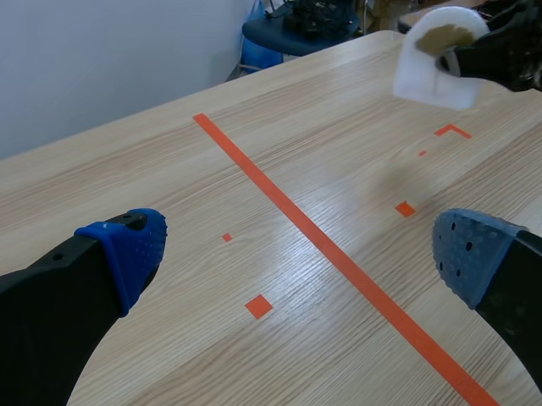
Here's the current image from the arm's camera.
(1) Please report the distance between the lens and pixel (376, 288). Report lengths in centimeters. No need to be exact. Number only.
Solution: 34
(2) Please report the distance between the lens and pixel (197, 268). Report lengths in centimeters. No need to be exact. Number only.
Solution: 35
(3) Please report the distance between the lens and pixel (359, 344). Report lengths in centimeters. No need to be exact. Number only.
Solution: 30
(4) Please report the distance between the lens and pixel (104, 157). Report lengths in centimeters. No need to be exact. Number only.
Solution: 47
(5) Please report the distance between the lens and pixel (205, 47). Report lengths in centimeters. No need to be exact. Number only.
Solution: 154
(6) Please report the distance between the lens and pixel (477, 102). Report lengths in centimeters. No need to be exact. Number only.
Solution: 58
